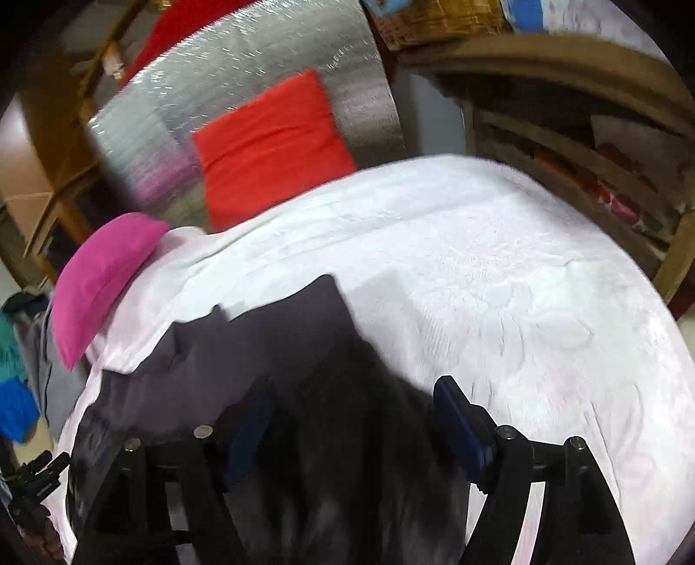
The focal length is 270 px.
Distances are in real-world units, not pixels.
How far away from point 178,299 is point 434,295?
1.448ft

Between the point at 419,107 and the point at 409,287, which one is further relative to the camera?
the point at 419,107

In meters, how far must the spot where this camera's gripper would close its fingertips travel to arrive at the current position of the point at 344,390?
0.037

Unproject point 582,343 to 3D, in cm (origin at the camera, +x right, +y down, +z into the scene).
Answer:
(19.5, 3.2, 16.4)

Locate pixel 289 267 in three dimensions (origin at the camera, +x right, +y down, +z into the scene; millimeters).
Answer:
(-85, -52, 350)

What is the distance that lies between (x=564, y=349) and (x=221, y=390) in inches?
11.20

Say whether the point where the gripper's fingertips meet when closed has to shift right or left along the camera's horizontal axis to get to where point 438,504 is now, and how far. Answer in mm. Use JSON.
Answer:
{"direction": "right", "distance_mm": 43}

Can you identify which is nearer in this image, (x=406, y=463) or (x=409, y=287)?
(x=406, y=463)

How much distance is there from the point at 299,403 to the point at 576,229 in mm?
372

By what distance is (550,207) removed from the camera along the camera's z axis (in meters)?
0.283

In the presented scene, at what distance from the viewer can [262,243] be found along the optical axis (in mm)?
427

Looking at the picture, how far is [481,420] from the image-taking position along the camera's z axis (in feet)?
0.263

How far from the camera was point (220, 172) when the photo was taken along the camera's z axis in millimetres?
571

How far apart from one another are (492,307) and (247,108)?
29.31 inches

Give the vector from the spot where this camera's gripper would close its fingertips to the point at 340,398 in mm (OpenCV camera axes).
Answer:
(-9, 20, 30)

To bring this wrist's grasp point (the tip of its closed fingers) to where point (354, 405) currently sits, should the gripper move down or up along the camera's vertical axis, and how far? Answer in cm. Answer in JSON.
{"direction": "down", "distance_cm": 2.3}

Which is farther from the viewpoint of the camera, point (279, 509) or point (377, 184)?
point (377, 184)

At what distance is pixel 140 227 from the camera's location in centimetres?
39.8

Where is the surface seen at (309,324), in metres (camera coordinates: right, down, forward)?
(-0.034, 0.014, 0.210)

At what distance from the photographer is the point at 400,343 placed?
0.741 feet

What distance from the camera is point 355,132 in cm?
66.0

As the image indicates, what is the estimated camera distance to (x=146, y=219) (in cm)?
42.1

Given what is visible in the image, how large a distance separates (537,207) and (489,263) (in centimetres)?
14.9

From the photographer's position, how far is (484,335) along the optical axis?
204mm

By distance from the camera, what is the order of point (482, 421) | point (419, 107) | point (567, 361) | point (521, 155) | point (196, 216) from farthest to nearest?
point (196, 216), point (419, 107), point (521, 155), point (567, 361), point (482, 421)

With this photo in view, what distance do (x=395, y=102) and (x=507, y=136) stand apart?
34.7 cm

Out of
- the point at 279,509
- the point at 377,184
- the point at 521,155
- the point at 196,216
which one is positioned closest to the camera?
the point at 279,509
